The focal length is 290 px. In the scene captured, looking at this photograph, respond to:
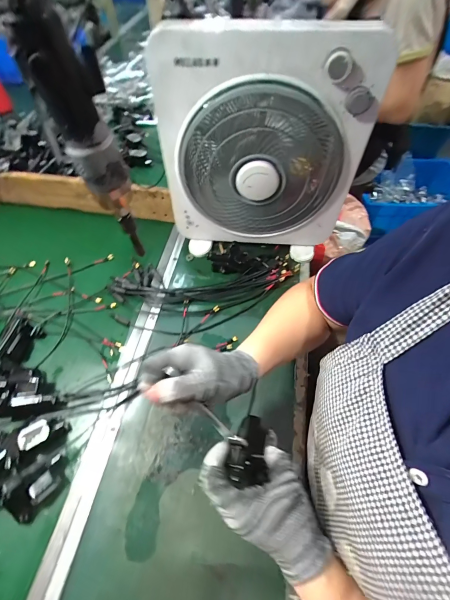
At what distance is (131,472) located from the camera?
41.8cm

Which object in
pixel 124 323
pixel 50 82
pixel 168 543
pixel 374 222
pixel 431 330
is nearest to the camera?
pixel 50 82

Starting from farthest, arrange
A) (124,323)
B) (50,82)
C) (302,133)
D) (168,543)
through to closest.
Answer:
(124,323) → (302,133) → (168,543) → (50,82)

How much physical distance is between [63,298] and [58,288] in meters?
0.041

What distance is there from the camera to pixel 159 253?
28.34 inches

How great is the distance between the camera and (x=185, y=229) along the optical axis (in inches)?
24.65

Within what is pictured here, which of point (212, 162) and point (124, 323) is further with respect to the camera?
point (124, 323)

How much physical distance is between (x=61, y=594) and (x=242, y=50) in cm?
73.6

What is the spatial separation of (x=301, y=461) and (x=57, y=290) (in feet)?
1.824

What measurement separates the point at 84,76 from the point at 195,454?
0.453 m

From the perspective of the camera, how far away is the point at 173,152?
18.93 inches

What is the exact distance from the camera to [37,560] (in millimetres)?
373

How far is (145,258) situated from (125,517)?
522 mm

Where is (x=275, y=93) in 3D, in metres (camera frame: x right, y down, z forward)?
(0.070, -0.287, 0.401)

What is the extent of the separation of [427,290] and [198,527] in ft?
1.282

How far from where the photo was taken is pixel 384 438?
9.04 inches

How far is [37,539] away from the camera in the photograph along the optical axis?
383 millimetres

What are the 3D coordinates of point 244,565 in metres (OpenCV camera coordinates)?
(0.024, 0.327, 0.357)

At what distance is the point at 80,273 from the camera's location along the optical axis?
635 mm

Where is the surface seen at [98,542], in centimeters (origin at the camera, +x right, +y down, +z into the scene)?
(-16.4, 31.3, 37.4)

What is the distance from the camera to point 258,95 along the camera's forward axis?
0.406 metres

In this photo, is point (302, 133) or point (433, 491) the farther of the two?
point (302, 133)

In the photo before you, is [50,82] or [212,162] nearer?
[50,82]
